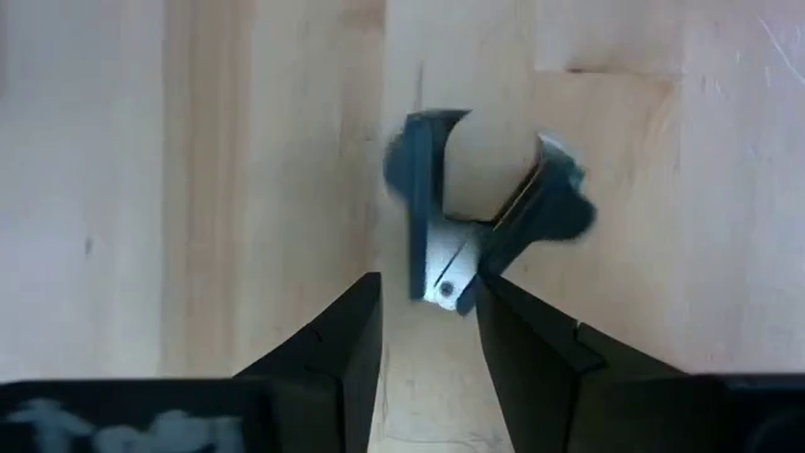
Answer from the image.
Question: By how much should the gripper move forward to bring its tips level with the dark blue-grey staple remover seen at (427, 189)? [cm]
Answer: 2.7

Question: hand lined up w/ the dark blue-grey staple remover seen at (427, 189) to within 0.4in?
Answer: no

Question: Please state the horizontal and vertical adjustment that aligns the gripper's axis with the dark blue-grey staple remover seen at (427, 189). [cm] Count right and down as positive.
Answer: [-0.3, -2.2]

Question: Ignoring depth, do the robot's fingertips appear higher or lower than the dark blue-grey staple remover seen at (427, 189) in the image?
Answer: lower

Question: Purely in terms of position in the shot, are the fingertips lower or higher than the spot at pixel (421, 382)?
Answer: higher

